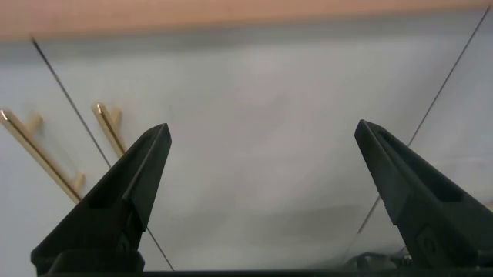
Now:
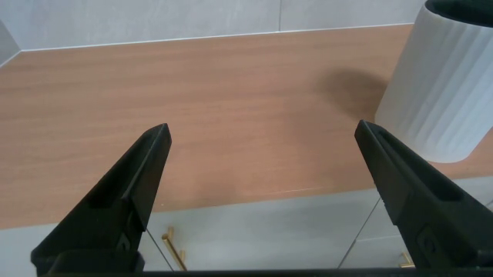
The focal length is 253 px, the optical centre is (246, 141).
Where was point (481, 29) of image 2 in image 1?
out of view
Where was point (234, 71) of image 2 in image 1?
out of view
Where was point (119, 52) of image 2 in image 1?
out of view
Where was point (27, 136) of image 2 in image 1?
out of view
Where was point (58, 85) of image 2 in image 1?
out of view
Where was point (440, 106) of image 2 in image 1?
out of view
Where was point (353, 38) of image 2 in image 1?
out of view
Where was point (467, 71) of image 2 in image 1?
out of view
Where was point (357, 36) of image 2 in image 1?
out of view
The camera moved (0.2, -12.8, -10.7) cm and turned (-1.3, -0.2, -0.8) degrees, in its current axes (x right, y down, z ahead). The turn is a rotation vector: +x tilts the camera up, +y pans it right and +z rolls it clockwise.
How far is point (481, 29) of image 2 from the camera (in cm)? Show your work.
Same point in image 1: out of view, so can't triangulate
Depth by eye ≈ 26.9 cm
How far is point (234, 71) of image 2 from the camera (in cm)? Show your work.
Same point in image 1: out of view, so can't triangulate
Depth by eye ≈ 52.0 cm
